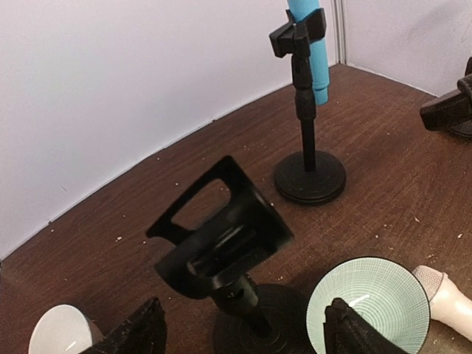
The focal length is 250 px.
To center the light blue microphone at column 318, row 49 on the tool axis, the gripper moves 8.6 cm to the right and 12.6 cm up.
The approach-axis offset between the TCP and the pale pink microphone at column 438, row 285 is 5.5 cm.
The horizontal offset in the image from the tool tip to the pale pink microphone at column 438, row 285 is 18.4 cm to the right.
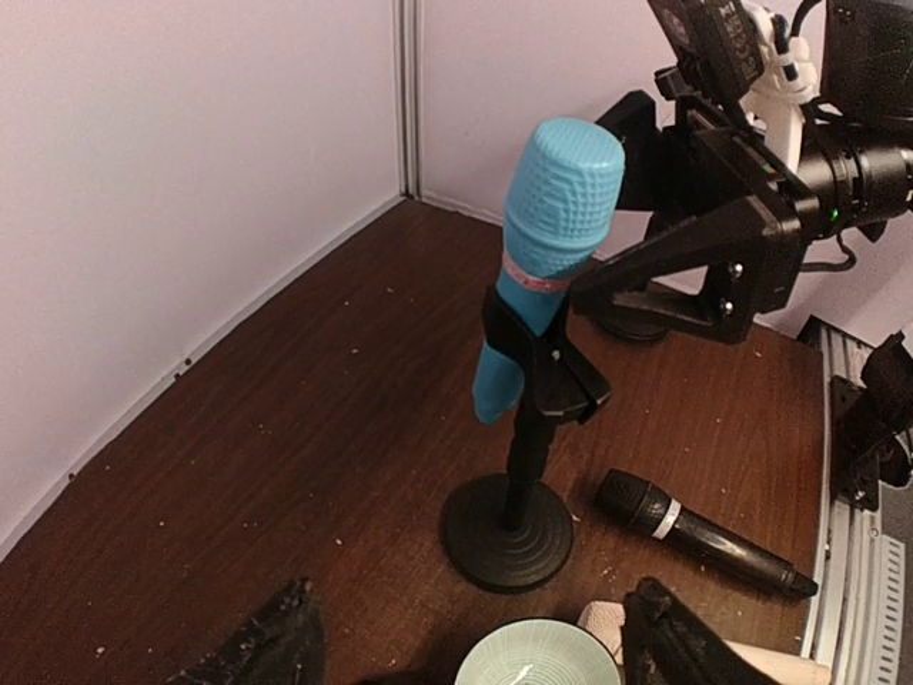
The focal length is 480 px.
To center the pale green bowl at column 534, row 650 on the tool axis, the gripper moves 4.3 cm to the right and 22.0 cm down.
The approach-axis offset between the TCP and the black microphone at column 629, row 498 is 23.0 cm.
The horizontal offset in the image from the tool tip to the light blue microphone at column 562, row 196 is 3.1 cm to the right.
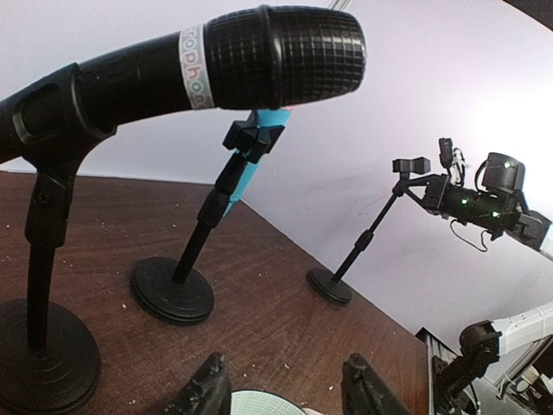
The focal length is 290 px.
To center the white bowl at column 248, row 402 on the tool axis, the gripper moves 3.0 cm to the left and 13.0 cm down.
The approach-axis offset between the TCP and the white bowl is 5.7 cm.
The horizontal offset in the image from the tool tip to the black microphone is 0.8 cm to the left.
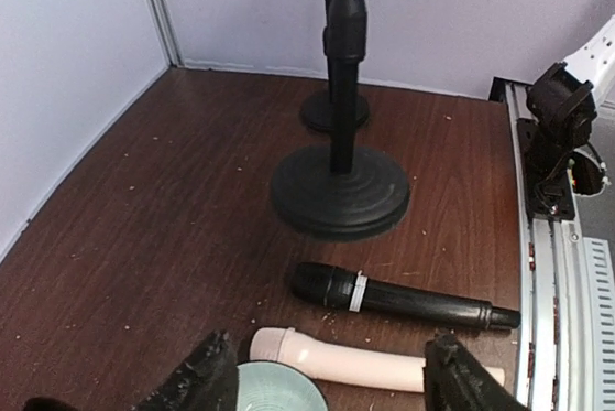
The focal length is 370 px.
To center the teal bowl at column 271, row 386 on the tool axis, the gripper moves 5.0 cm to the left and 20.7 cm down.
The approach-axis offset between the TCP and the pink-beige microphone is 12.9 cm.
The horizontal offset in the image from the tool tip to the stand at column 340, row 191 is 0.7 cm to the right.
